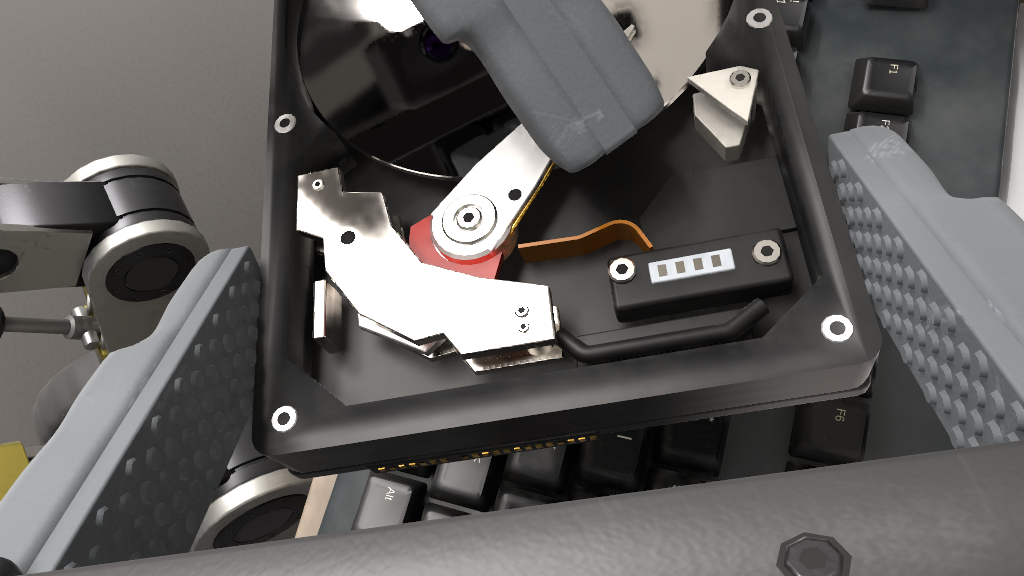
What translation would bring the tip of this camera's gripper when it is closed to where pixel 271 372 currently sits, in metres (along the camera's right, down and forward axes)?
(-0.046, 0.023, -0.006)

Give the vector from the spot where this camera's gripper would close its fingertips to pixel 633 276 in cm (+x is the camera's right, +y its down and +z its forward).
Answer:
(1.6, 0.7, -0.9)

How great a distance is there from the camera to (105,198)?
673 millimetres

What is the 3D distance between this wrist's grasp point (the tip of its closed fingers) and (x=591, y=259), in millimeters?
11

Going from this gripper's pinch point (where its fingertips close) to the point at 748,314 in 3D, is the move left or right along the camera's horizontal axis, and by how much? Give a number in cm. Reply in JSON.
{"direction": "right", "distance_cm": 3.4}

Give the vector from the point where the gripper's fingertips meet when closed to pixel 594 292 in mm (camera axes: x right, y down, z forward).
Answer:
(11, 10, -1)

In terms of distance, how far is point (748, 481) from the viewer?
0.06 metres

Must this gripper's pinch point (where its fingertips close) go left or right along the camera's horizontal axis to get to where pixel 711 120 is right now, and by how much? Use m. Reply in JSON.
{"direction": "right", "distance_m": 0.033}

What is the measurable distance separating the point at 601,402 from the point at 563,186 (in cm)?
4.9

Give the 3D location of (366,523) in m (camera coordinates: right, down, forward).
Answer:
(-0.039, 0.063, 0.227)

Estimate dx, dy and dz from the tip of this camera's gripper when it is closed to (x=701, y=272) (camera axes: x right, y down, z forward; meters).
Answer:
(0.027, 0.006, -0.011)

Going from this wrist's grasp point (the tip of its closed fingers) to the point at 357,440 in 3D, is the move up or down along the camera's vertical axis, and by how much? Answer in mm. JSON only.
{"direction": "down", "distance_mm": 33}

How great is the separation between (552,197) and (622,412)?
4.7 cm

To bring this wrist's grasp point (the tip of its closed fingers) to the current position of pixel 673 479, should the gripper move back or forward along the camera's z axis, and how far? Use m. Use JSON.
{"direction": "forward", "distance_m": 0.060}

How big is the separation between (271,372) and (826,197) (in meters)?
0.10

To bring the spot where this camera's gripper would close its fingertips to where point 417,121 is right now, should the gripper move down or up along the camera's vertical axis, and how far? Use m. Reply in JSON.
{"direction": "up", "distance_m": 0.025}

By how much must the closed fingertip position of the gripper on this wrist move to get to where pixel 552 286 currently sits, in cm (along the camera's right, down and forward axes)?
(0.3, 0.8, 0.2)

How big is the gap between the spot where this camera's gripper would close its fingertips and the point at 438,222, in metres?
0.02

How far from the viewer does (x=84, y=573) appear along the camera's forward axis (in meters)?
0.07

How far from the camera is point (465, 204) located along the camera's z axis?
15.4 centimetres
